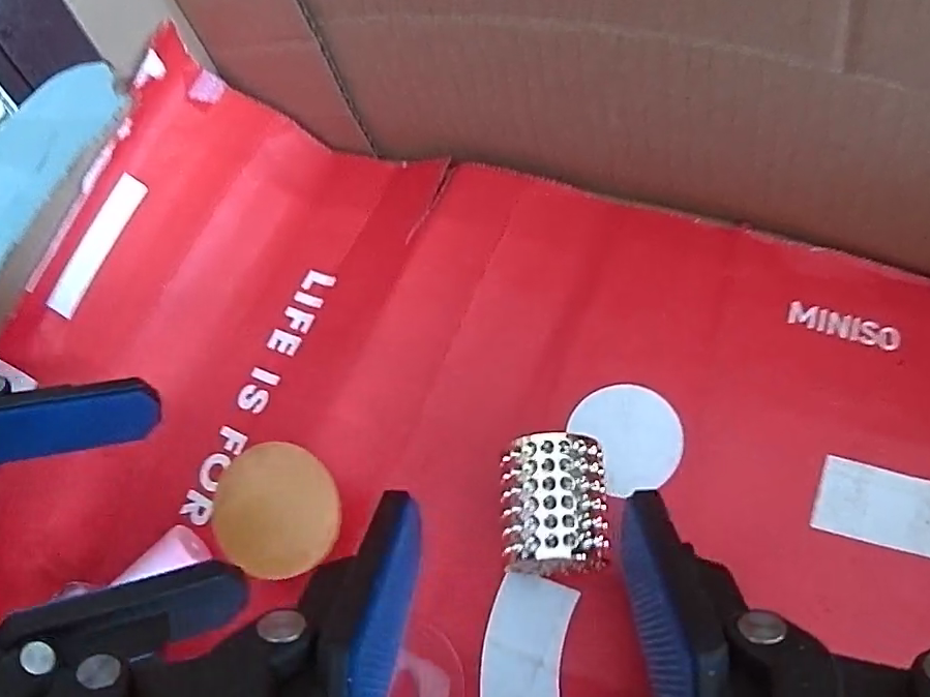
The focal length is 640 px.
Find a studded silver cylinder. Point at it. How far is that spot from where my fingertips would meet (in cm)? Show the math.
Where the fingertips would meet: pixel (523, 522), depth ≈ 12.9 cm
Studded silver cylinder: pixel (556, 505), depth ≈ 14.5 cm
Forward = object depth - fingertip depth = 14.5 - 12.9 = 1.6 cm
Right of the fingertips ≈ 0.8 cm
Down from the fingertips ≈ 0.0 cm
Straight-line distance = √(forward² + right² + down²) = √(1.6² + 0.8² + 0.0²) = 1.8 cm
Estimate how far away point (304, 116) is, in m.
0.230
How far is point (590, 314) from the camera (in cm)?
18.7
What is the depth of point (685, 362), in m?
0.176
